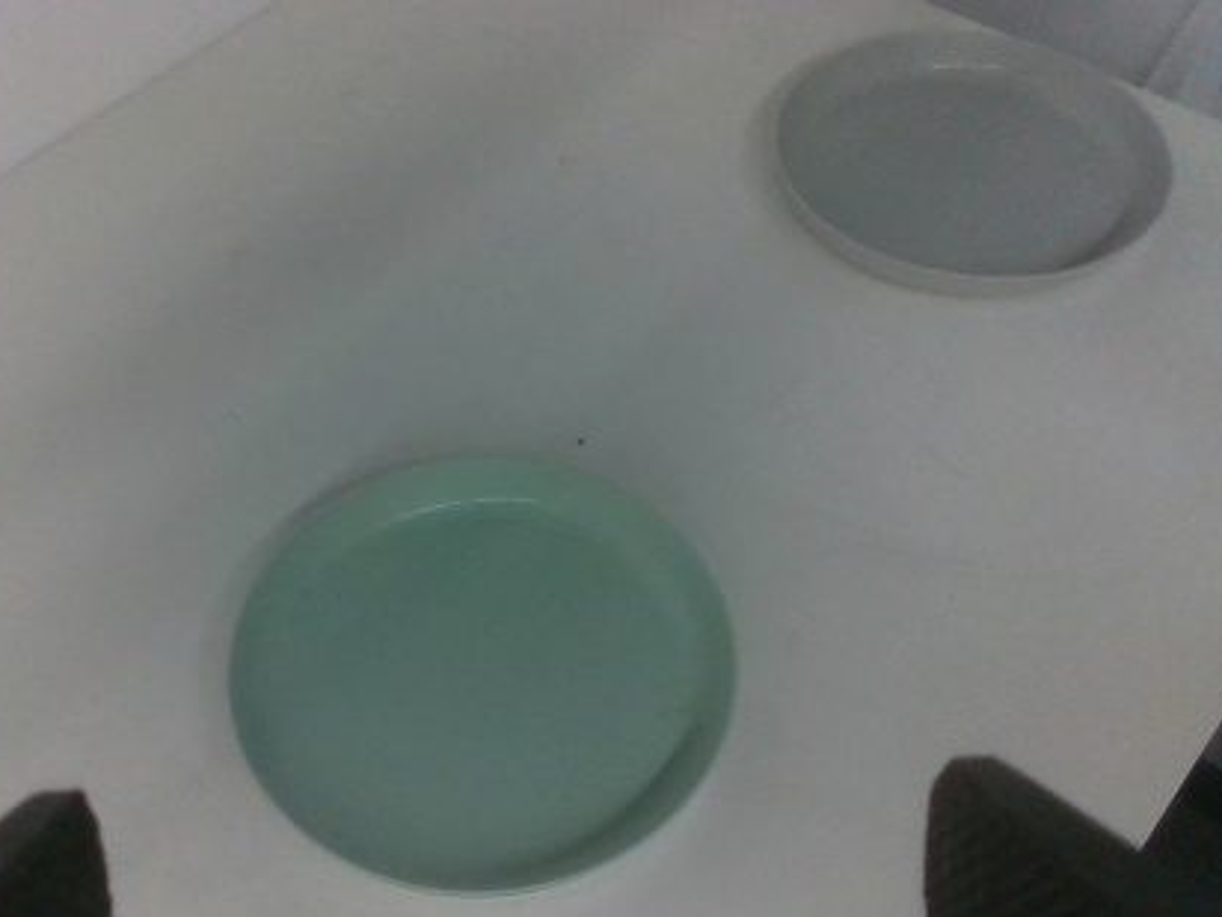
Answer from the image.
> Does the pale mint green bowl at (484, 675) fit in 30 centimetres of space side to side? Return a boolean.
true
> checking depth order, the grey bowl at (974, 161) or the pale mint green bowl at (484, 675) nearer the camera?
the pale mint green bowl
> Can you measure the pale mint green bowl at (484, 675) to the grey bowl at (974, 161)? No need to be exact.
approx. 38 centimetres
